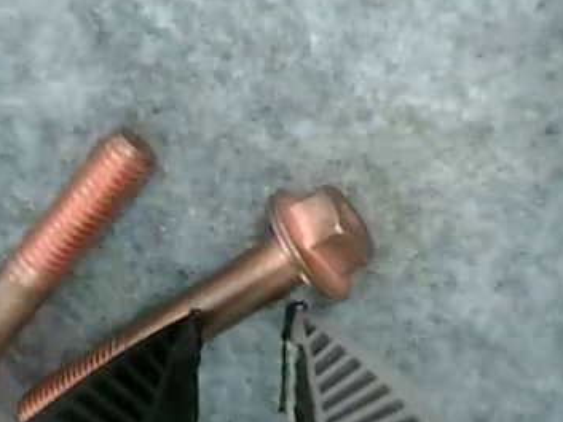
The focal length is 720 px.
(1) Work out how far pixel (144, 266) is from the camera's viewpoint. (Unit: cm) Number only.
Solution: 12.6
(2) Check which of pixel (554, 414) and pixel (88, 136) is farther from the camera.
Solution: pixel (554, 414)
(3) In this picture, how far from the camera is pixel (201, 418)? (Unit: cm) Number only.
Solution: 14.1
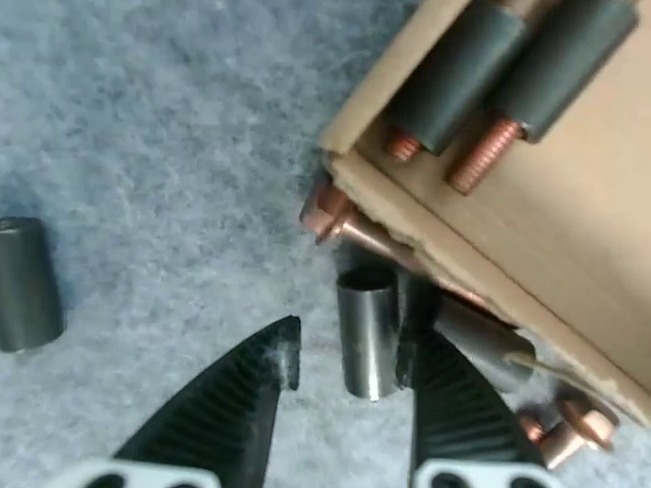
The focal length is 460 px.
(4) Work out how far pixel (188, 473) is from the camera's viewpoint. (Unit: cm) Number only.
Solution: 7.4
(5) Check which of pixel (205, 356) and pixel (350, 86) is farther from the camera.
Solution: pixel (205, 356)
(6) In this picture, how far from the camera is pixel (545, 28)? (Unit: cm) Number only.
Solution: 10.9
